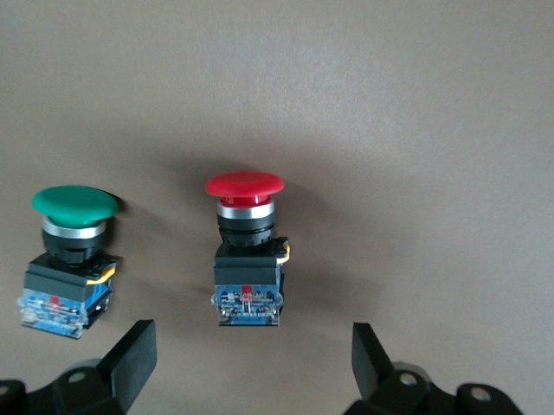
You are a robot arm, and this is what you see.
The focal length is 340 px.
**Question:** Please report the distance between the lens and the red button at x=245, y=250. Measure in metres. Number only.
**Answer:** 0.172

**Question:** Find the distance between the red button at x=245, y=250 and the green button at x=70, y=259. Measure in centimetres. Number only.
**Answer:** 9.0

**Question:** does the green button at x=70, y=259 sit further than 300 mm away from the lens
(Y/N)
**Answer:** N.

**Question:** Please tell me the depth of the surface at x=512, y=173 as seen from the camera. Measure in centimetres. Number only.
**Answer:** 18.1

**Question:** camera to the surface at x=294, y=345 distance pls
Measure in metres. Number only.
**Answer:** 0.210

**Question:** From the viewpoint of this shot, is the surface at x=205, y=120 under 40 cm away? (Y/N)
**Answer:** Y.

